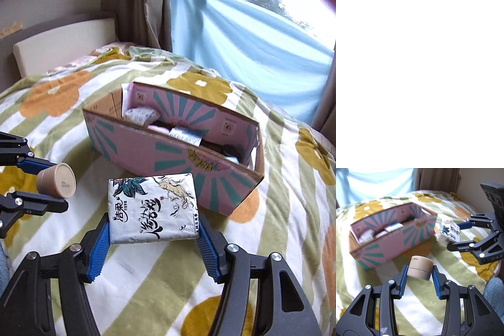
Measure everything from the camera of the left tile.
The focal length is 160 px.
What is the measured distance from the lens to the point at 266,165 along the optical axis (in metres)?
0.34

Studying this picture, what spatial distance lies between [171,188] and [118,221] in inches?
1.66

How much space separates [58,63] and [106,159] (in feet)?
2.35

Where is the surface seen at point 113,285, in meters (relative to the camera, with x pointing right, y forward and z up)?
(-0.077, 0.176, -0.173)

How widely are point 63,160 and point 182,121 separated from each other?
28.3cm

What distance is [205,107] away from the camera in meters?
0.31

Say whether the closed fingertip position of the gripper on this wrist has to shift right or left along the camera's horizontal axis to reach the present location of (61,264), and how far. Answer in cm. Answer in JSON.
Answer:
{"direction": "left", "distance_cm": 3.9}

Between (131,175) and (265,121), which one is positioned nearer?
(131,175)

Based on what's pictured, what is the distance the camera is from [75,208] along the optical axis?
245 mm

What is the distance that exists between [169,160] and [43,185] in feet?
0.54

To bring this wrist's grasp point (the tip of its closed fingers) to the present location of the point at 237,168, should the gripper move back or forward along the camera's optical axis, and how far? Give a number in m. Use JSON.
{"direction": "forward", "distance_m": 0.058}

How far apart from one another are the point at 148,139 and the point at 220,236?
163 mm

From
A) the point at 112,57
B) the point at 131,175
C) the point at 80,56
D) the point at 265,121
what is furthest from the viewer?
the point at 80,56

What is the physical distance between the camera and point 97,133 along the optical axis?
0.869 feet

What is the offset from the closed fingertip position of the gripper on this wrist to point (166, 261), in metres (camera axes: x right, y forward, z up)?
(0.011, 0.082, -0.096)

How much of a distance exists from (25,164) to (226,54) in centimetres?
110.8

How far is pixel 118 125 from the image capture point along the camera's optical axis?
223mm

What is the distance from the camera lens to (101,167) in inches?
11.41

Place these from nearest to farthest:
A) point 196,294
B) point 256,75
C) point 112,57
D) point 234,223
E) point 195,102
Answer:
1. point 196,294
2. point 234,223
3. point 195,102
4. point 112,57
5. point 256,75

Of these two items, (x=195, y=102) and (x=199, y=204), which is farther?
(x=195, y=102)

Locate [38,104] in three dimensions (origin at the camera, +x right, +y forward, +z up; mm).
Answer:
(-429, 372, 229)

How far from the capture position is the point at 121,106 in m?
0.34

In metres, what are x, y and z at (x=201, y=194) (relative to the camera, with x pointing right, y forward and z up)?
(0.053, 0.245, -0.042)

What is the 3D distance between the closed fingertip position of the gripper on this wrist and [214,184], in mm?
122

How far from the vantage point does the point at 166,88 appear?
1.078 ft

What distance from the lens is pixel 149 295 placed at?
171 millimetres
